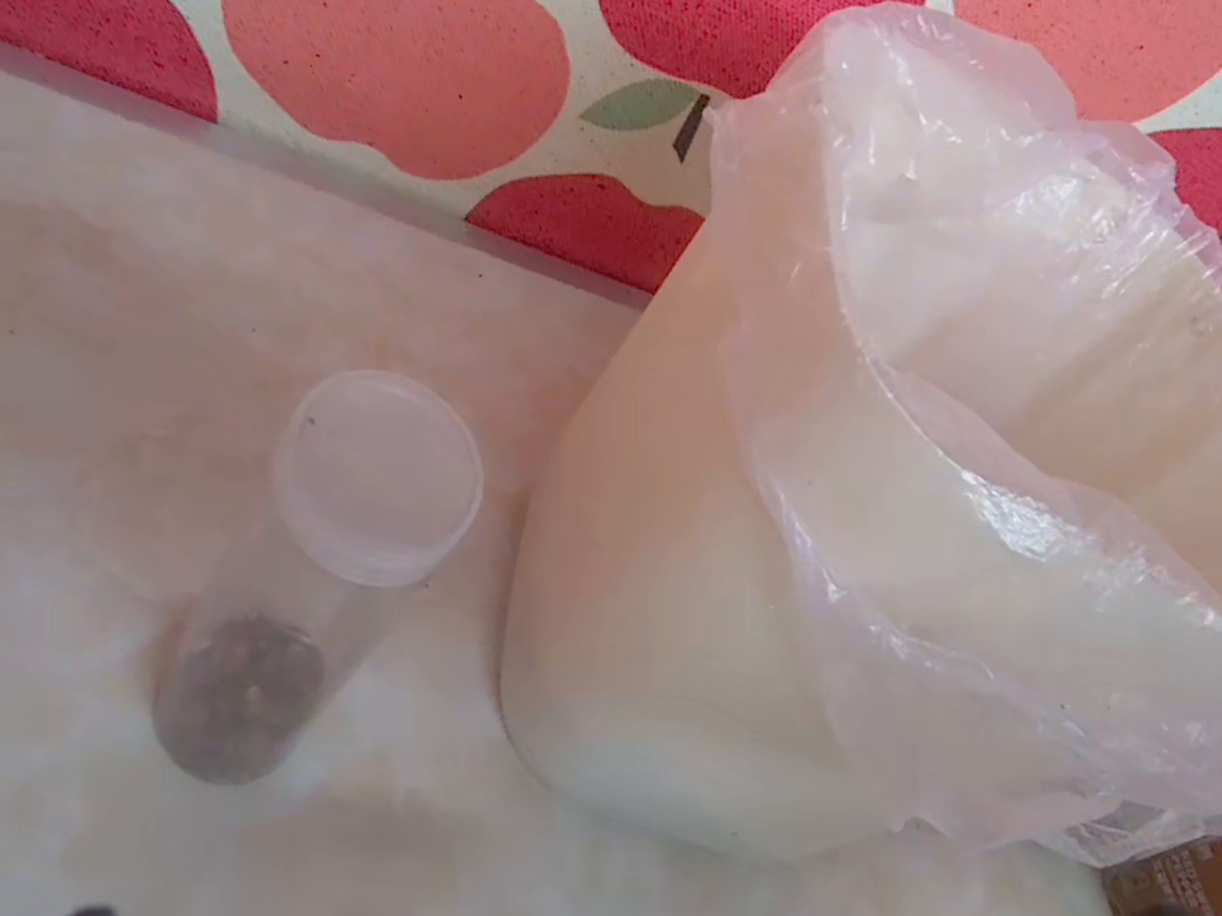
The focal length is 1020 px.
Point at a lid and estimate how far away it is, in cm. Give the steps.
Position in the image: (374, 470)
Endpoints: (301, 403), (450, 552)
Size in the image = sqrt((450 - 301)^2 + (552 - 403)^2) = 211 px
Real size ≈ 5.4 cm
Distance = focal length * real size / size in the image = 1020 * 5.4 / 211 = 26.1 cm
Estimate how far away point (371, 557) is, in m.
0.257
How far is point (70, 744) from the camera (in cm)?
35.4
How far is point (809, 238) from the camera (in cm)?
27.9
